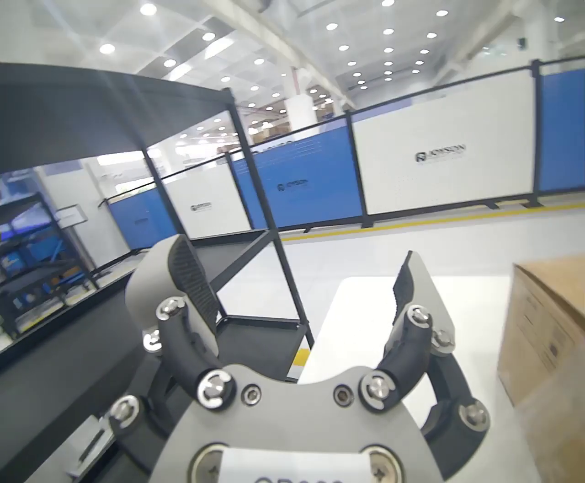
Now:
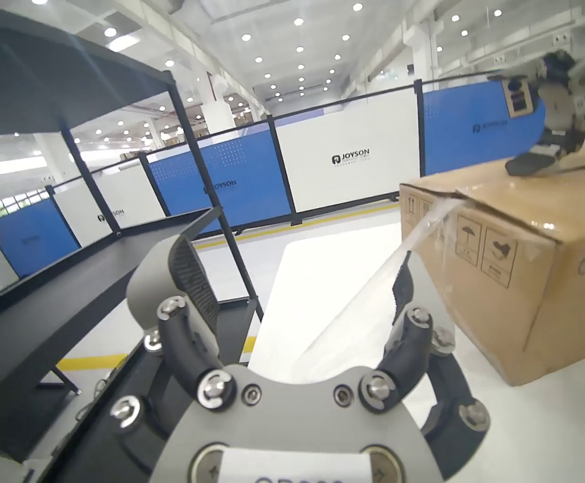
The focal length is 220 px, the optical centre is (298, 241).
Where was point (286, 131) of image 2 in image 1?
[365, 126]
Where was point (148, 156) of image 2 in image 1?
[233, 155]
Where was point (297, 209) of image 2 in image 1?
[369, 211]
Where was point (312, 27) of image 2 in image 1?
[403, 7]
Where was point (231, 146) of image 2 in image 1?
[306, 144]
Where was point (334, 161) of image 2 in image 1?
[418, 158]
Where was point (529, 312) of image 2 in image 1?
out of view
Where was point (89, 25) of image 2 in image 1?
[190, 31]
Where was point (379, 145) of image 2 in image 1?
[478, 140]
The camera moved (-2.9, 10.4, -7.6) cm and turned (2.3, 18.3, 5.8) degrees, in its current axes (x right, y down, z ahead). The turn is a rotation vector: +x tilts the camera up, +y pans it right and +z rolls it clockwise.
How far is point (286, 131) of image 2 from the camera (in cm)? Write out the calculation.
Match in image 1: (365, 126)
Lens distortion: small
Corrected for the turn = (365, 126) rotated by (-2.3, -18.3, -5.8) degrees = (282, 138)
Shift in y = 138 - 131 = 7 px, too small to triangulate
Depth ≈ 221.1 cm
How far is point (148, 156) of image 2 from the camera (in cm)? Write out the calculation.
Match in image 1: (233, 155)
Lens distortion: too large to triangulate
Depth ≈ 230.8 cm
